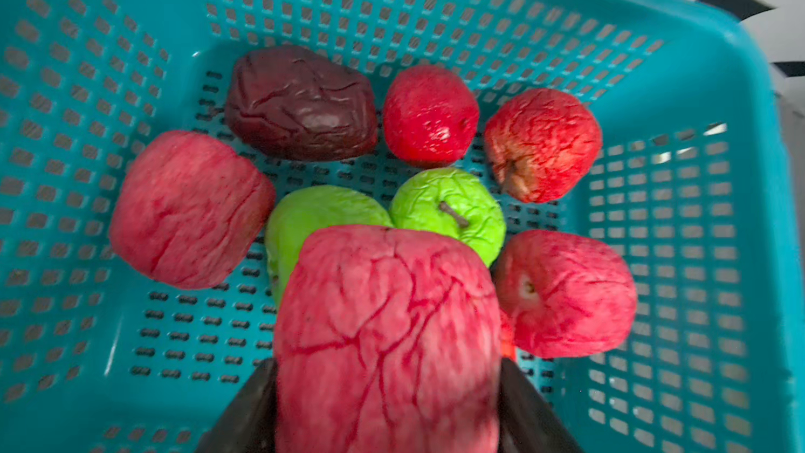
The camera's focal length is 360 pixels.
Q1. Please report the distance between the fingertips and the teal basket at pixel column 21, row 147. A rough figure will do. Tell me briefly.
A1. The gap is 6 inches.

Q2. To aim straight at the wrinkled pink-red apple at pixel column 385, row 371, how far up or down in the gripper frame should the gripper travel? A rough figure will do. Tell me briefly.
A2. Estimate: 1 inch up.

Q3. What distance is the wrinkled pink-red apple at pixel column 385, row 371 from the camera at? A rough figure will do. Tell me briefly.
A3. Its depth is about 3 inches.

